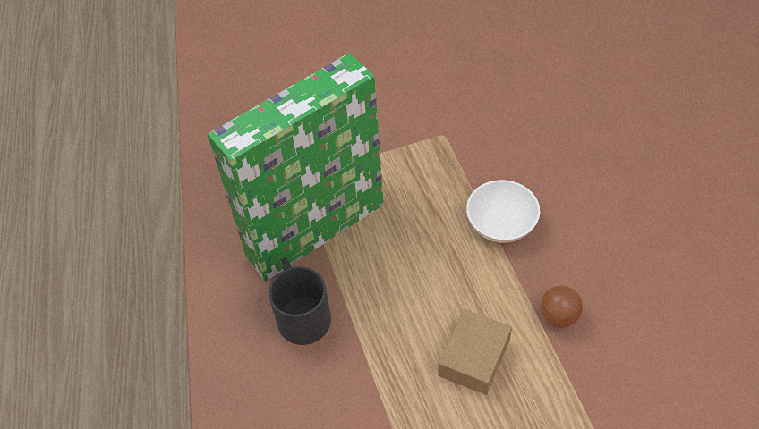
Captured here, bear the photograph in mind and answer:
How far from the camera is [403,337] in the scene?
124.6cm

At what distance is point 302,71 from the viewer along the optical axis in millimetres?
1541

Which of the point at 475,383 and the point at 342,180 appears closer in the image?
the point at 475,383

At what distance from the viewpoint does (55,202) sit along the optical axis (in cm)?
234.0

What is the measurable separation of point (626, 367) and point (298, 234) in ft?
1.576

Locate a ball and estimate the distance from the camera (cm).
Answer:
(561, 306), 120.2 cm

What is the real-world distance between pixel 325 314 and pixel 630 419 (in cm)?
41.9

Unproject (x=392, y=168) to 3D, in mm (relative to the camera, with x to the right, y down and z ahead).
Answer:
(20, -72, 1413)

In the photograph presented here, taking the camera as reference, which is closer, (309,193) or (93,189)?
(309,193)

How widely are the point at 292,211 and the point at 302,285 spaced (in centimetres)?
10.8

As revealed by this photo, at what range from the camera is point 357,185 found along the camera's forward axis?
128.9 cm

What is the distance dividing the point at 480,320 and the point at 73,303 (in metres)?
1.289

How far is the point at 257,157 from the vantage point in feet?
3.617

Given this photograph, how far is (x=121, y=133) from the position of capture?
2463 millimetres

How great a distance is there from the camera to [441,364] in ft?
3.863

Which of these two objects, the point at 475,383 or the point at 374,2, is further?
the point at 374,2

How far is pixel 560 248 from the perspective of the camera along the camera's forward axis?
131.7cm

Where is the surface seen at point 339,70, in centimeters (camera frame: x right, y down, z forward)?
(-5.0, -18.3, 114.9)
